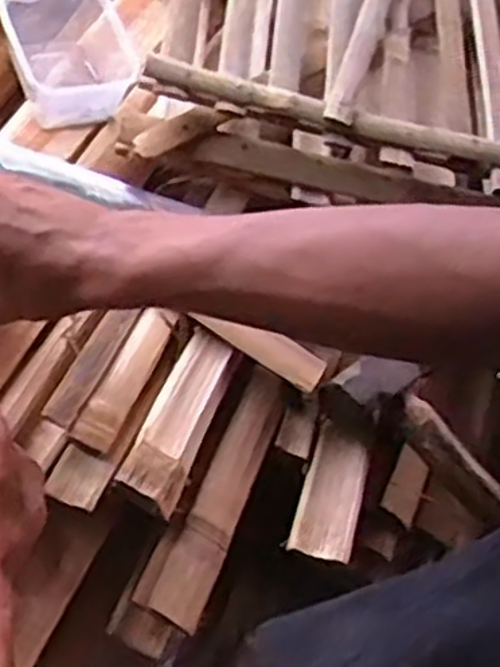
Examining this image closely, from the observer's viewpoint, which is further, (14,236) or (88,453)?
(88,453)

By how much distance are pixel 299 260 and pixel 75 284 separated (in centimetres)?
11.7

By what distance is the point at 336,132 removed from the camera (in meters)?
0.596

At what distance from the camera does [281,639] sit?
14.31 inches

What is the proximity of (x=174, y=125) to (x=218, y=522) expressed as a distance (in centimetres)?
26.3

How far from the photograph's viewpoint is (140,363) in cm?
52.3

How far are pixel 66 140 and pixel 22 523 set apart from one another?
306mm

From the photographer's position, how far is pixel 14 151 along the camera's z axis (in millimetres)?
570

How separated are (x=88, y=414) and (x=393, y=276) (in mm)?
214

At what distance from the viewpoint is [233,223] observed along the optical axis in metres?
0.421

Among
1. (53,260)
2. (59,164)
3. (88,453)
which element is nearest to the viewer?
(53,260)

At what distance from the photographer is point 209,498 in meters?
0.516

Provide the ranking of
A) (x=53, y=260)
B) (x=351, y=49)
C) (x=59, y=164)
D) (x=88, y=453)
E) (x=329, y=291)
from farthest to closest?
(x=351, y=49) > (x=59, y=164) > (x=88, y=453) > (x=53, y=260) > (x=329, y=291)

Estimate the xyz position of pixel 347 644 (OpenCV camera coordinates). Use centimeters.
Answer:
(3.6, 11.6, 32.6)

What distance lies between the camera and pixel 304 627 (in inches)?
14.20

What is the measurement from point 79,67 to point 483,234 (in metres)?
0.381

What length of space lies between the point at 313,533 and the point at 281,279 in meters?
0.196

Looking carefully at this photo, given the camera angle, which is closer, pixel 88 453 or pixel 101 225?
pixel 101 225

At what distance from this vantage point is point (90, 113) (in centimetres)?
60.4

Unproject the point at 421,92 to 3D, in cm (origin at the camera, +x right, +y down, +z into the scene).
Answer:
(12.6, -17.9, 66.8)

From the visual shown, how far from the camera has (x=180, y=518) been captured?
0.508 metres

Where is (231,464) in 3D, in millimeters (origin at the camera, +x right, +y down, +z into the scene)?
(-12, 81, 531)

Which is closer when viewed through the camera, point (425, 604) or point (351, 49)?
point (425, 604)
